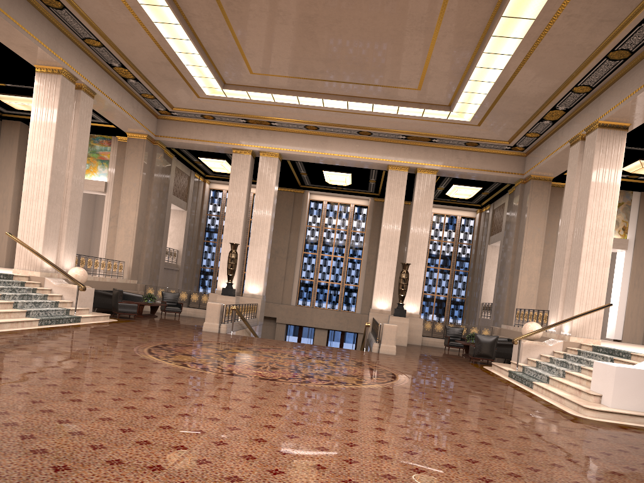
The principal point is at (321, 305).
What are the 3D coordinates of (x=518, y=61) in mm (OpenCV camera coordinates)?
(4578, -5664, 12907)

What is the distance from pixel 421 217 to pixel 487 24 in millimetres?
8849

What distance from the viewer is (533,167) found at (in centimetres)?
1857

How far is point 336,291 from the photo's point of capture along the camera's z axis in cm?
2765

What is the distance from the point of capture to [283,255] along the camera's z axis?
27140 millimetres

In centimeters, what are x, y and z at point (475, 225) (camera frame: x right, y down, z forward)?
(751, -390, 2717)

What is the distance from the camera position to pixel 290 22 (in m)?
12.6

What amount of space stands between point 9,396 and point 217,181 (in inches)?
913

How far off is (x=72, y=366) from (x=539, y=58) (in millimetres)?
11721

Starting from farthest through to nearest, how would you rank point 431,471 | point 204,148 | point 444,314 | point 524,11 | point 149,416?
point 444,314, point 204,148, point 524,11, point 149,416, point 431,471

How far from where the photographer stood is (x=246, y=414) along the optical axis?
5.95 metres

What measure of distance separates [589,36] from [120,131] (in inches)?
606

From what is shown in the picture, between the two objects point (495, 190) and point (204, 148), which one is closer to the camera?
point (204, 148)

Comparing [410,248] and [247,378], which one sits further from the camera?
[410,248]

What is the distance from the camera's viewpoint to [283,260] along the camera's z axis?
27.1 meters

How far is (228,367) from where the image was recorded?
9.20 meters

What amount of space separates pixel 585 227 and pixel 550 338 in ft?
10.00

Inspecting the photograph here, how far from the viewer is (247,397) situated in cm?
686

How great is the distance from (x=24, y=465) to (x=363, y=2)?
1094 cm

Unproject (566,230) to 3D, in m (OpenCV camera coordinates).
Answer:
(6.47, -1.97, 14.64)

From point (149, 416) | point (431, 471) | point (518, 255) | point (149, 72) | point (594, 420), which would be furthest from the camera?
point (518, 255)

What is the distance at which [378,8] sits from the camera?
11.5 metres

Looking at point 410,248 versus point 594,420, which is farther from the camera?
point 410,248
